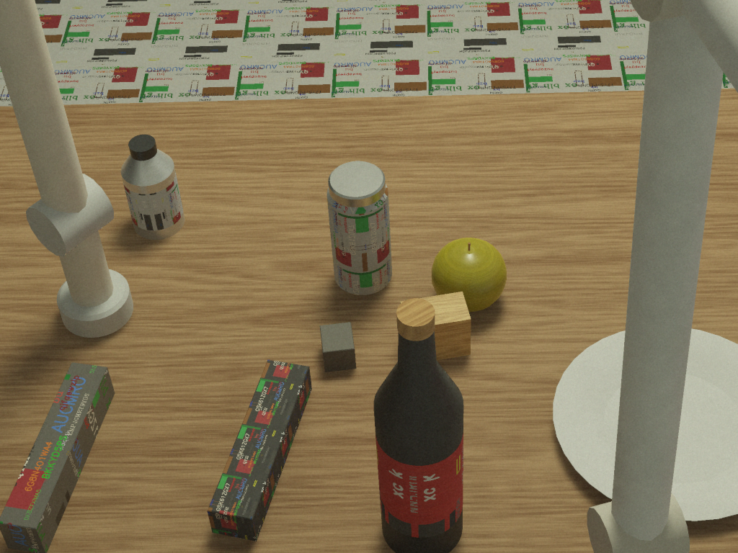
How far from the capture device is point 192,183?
161.2cm

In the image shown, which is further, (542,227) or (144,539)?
(542,227)

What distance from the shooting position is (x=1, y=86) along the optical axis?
303.1 centimetres

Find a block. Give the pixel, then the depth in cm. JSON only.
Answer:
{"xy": [338, 347], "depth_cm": 137.8}

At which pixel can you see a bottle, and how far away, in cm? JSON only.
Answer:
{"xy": [152, 190], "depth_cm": 149.3}

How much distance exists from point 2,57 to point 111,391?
1.210 feet

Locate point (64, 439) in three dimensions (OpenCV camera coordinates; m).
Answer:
(-0.295, 0.158, 1.297)

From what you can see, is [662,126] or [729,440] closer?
[662,126]

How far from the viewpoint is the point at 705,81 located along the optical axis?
76.0cm

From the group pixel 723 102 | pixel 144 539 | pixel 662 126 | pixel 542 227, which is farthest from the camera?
pixel 723 102

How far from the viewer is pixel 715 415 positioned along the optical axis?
133.1 centimetres

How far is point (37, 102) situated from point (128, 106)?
0.49m

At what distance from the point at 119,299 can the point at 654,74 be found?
808 mm

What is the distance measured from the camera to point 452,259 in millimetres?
1405

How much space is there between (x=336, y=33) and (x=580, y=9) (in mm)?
575

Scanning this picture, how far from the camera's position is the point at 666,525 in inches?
40.88

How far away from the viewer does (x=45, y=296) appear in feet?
4.90

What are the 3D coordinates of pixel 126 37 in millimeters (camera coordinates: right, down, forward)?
(-569, -563, 3141)

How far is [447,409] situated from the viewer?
3.614 ft
